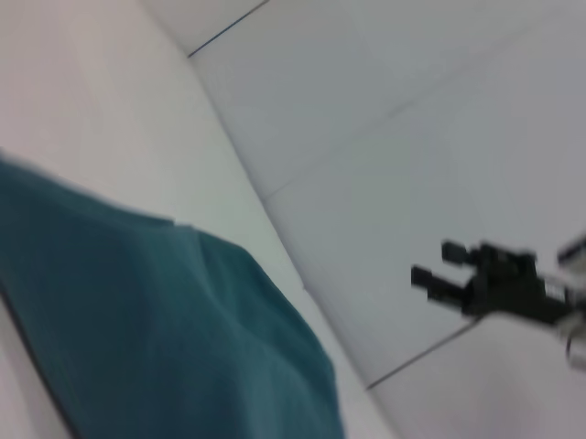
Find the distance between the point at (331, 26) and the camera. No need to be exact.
I'd say 106 centimetres.
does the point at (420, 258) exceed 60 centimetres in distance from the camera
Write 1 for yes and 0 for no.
1
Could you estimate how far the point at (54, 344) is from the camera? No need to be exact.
About 27 centimetres from the camera.
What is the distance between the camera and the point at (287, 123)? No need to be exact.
103 centimetres from the camera.
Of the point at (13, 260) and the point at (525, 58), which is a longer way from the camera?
The point at (525, 58) is the more distant one.
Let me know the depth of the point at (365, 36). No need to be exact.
Estimated at 102 centimetres.
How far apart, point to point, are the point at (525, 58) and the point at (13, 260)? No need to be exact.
approx 86 centimetres
